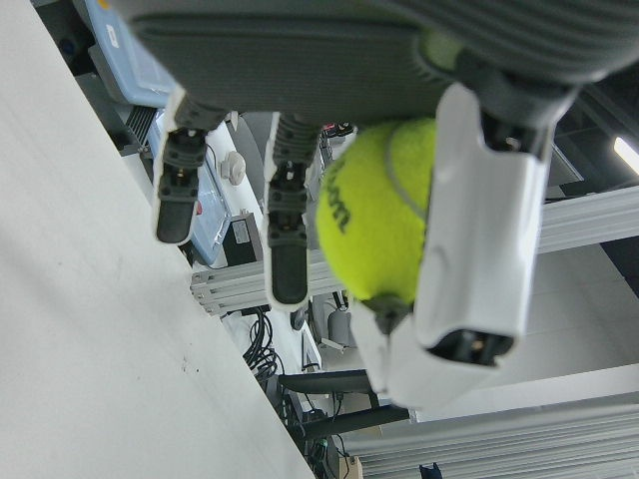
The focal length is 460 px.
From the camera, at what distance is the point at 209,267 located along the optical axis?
2.845 ft

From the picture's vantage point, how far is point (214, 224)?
0.875 metres

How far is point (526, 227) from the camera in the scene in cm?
7.8

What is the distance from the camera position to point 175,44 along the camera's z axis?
0.287 feet

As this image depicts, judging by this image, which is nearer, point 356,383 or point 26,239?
point 26,239

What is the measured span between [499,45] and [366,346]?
0.255ft

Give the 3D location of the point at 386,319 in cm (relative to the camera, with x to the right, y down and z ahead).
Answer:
(1.5, 1.9, 10.6)

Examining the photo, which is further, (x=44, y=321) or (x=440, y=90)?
(x=44, y=321)

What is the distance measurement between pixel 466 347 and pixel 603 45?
52mm

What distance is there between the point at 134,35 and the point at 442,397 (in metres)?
0.096

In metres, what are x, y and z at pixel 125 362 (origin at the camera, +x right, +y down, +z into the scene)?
(-0.197, 0.126, 0.465)

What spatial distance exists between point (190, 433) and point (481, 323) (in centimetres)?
56.8

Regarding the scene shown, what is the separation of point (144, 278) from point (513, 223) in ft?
1.694

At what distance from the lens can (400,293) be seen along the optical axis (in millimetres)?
113

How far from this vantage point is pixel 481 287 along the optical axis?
7.8cm

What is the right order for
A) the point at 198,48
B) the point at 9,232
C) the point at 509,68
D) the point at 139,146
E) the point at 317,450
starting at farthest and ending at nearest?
the point at 317,450, the point at 139,146, the point at 9,232, the point at 198,48, the point at 509,68

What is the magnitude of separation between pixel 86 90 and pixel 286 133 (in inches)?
18.04

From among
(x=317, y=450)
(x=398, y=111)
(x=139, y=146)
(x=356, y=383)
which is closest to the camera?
(x=398, y=111)

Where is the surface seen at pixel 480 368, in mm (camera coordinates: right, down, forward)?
(30, 24, 86)

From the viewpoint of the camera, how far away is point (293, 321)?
1518mm

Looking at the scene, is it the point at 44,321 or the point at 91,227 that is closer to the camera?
the point at 44,321

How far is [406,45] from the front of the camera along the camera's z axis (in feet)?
0.282

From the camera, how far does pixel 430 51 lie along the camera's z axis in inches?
3.30
